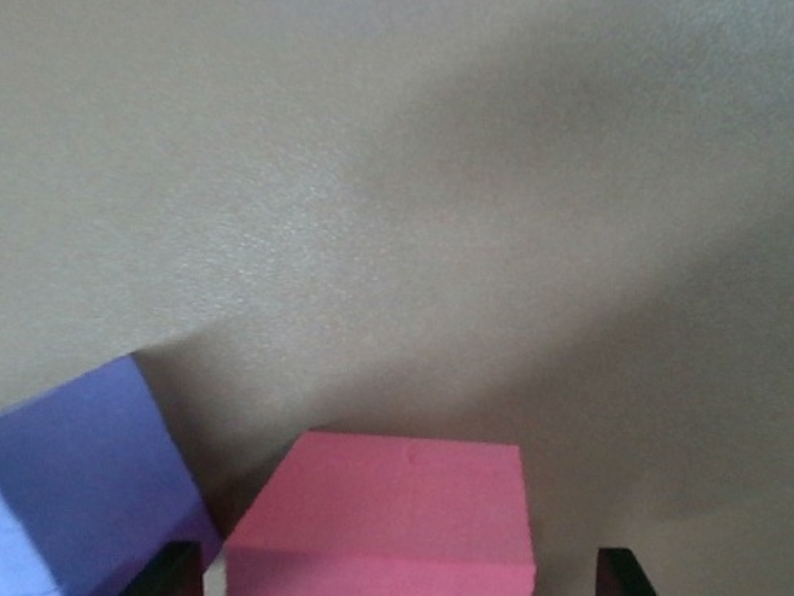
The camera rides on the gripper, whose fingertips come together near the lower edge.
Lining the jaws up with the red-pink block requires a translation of 0.1cm to the left and 2.0cm up.
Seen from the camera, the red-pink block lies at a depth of 12.6cm.
